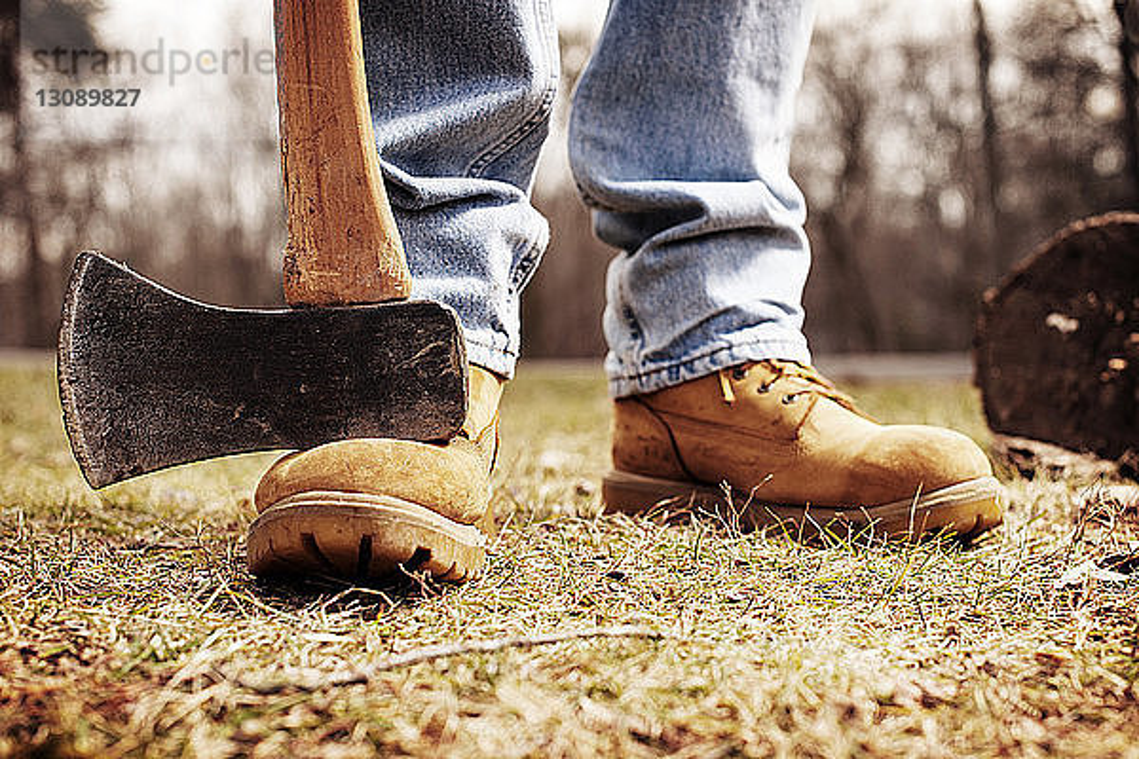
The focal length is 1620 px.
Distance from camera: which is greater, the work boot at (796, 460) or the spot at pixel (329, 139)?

the work boot at (796, 460)

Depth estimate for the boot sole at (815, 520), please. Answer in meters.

1.036 meters

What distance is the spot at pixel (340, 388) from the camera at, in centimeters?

90.2 centimeters

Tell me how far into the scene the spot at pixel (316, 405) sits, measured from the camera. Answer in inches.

35.6 inches

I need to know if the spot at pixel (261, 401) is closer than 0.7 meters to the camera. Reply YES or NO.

NO

